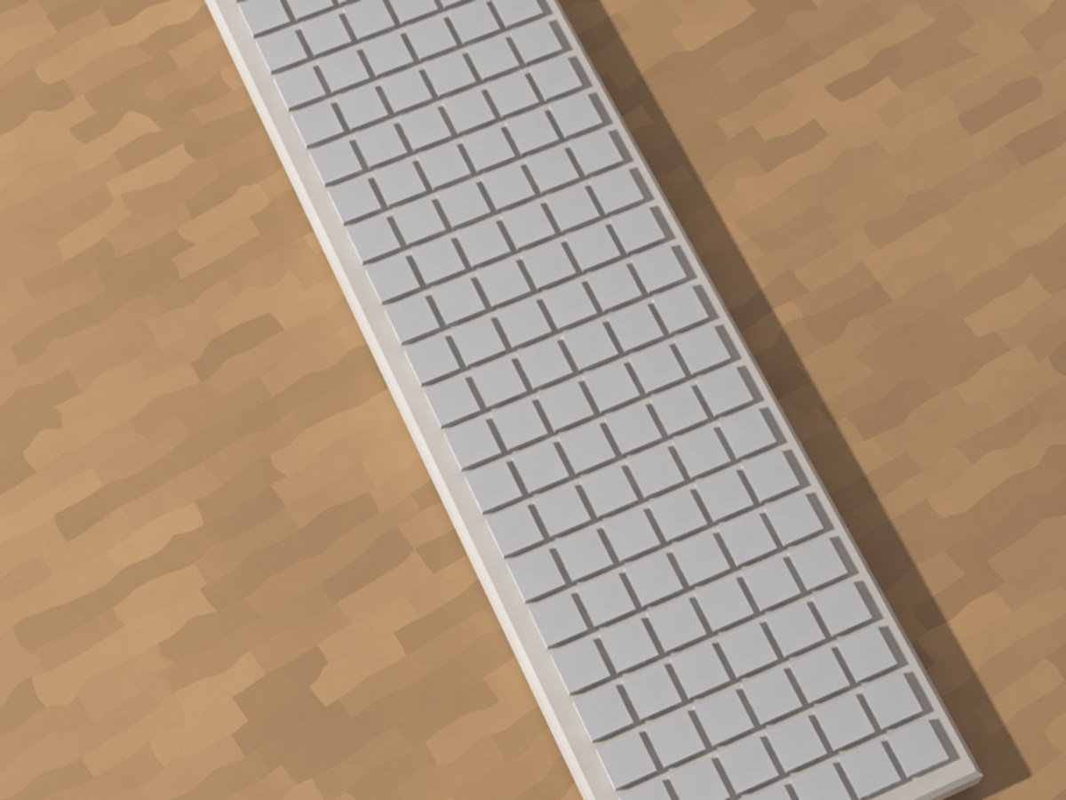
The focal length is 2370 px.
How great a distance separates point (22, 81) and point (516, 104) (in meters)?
0.203

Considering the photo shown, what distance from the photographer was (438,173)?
93.0 centimetres

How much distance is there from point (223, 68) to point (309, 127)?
57 millimetres

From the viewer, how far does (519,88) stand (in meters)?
0.947

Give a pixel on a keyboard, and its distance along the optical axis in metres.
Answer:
(590, 410), 0.887 metres

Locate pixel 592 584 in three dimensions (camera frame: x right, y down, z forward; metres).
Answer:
(0.021, 0.067, 0.857)

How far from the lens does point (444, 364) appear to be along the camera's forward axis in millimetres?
894

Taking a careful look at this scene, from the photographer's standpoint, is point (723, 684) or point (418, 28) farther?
point (418, 28)

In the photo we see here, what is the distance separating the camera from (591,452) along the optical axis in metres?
0.879

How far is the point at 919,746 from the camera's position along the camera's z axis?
2.730ft

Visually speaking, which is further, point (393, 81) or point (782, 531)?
point (393, 81)

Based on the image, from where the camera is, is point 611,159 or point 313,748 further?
point 611,159

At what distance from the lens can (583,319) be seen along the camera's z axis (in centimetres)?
90.4

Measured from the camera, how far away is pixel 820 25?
981 millimetres

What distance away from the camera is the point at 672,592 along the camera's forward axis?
2.808 ft

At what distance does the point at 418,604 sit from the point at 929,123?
290 millimetres

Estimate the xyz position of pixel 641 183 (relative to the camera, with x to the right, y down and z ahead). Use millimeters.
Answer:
(43, -85, 932)

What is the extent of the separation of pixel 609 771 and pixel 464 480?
0.403 feet
